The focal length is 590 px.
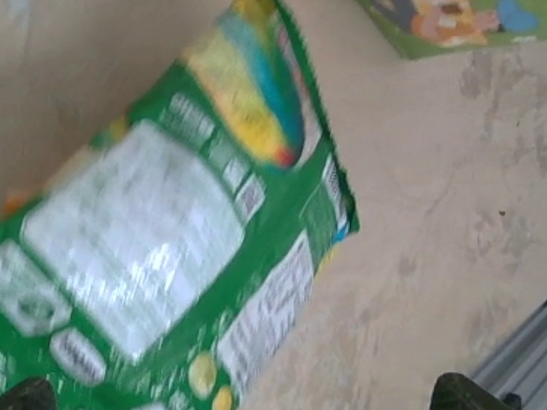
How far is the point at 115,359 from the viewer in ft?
0.570

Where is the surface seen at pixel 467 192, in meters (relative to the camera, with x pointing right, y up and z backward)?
(0.156, 0.010, -0.482)

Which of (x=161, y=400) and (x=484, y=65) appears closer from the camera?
(x=161, y=400)

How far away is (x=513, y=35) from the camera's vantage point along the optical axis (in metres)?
0.334

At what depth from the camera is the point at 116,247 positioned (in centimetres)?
16.6

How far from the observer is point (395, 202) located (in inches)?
15.82

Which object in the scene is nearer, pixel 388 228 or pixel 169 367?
pixel 169 367

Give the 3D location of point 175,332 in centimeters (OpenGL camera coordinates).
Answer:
(-3.1, -4.1, -18.7)

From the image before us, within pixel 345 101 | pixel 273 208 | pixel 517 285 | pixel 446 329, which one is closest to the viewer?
pixel 273 208

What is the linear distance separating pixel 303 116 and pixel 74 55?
0.092 meters

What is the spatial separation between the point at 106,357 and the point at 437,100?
0.338m

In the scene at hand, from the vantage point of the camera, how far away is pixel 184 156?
0.601 ft

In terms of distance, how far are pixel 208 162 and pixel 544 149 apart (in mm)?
513

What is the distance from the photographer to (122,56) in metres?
0.238

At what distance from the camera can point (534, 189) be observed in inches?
23.27

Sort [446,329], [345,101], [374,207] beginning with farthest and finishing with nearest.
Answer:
[446,329] → [374,207] → [345,101]

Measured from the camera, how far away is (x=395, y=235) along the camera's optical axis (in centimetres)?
40.4

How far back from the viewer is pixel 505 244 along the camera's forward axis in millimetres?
547

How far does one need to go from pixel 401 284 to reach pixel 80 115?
265 millimetres

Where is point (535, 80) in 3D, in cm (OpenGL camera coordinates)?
(25.1, 11.9, -57.8)

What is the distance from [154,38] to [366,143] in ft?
0.550

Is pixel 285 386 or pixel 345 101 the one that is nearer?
pixel 285 386

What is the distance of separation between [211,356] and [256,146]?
0.074 metres
